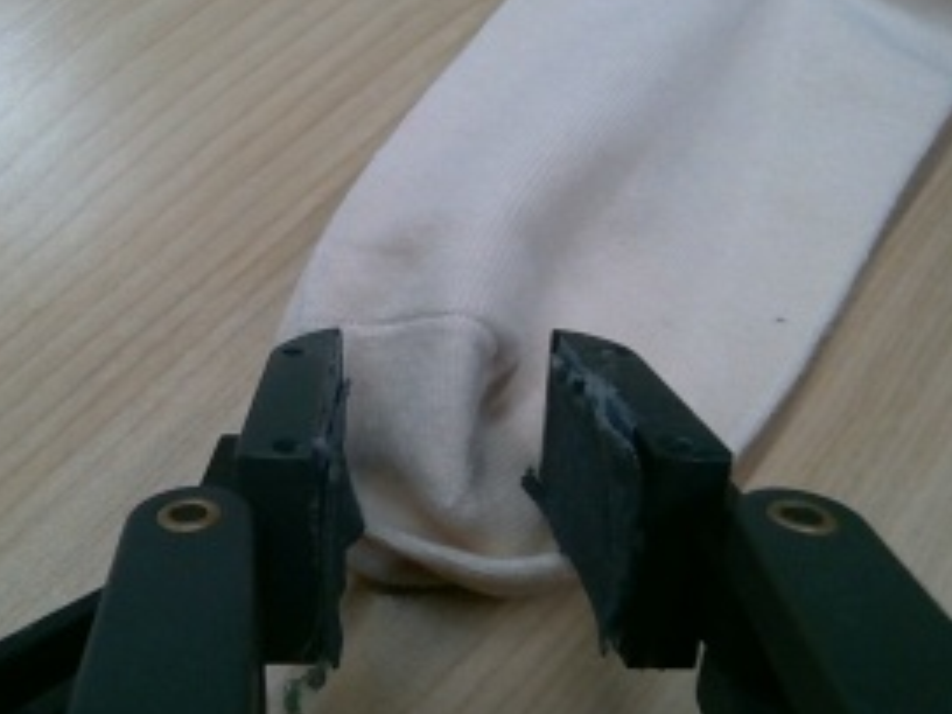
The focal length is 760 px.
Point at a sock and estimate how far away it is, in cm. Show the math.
Pixel: (631, 183)
Opposite edges: (455, 63), (817, 337)
Apparent span = √((817 − 455)² + (337 − 63)²) = 454 px
Physical span ≈ 8.2 cm
Distance from the camera = focal length × physical span / apparent span = 760 × 8.2 / 454 = 13.7 cm
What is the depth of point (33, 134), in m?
0.150
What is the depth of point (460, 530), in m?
0.095
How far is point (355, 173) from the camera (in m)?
0.144
